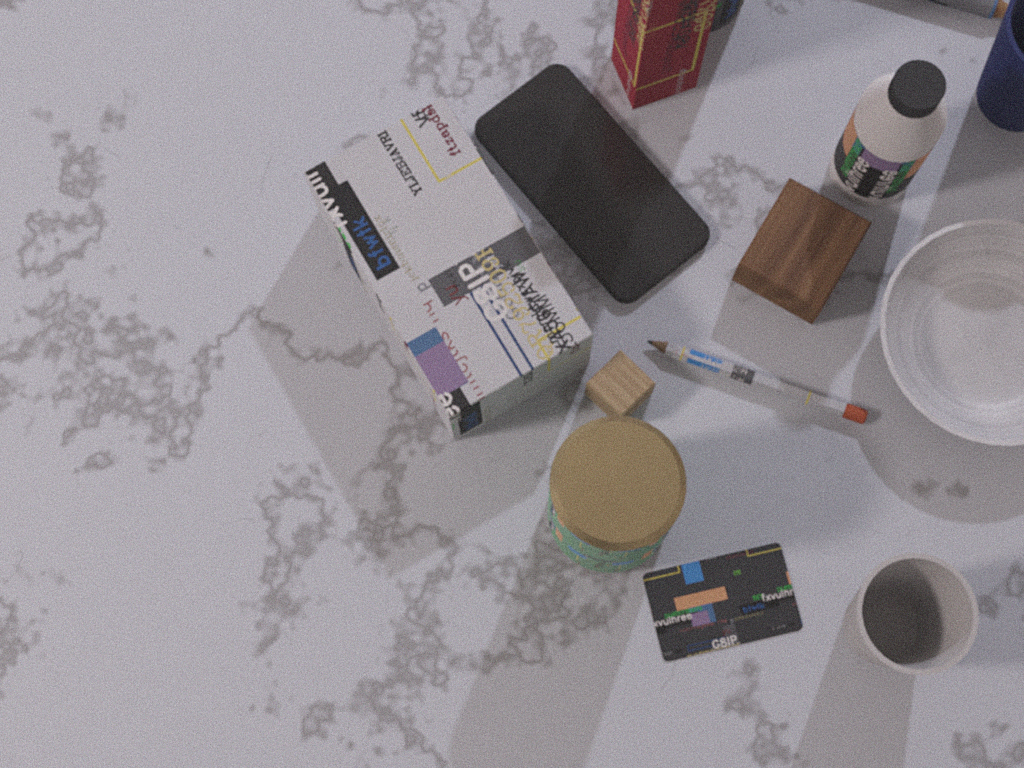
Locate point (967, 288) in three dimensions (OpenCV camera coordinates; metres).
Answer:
(0.285, -0.060, 0.937)

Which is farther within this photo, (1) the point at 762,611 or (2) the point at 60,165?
(2) the point at 60,165

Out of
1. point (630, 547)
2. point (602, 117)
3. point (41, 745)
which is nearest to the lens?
point (630, 547)

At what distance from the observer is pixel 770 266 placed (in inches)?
35.89

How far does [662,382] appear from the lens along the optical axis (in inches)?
36.59

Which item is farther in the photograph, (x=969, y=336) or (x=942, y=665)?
(x=969, y=336)

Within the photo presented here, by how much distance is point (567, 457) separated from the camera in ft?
2.648

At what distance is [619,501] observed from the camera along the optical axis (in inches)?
31.54

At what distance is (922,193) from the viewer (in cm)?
95.7

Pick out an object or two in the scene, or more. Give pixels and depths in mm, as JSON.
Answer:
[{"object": "card", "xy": [722, 602], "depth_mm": 896}, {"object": "cup", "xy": [913, 615], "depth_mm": 890}]

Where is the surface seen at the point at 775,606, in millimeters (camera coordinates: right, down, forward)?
(157, 133, 895)

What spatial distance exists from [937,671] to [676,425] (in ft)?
0.710

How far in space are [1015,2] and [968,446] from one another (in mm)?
267

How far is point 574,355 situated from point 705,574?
0.154 m

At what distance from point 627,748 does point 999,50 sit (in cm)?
47.1

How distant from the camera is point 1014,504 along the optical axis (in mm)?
909

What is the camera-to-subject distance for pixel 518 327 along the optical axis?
2.854 feet

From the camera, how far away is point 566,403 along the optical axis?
0.927m
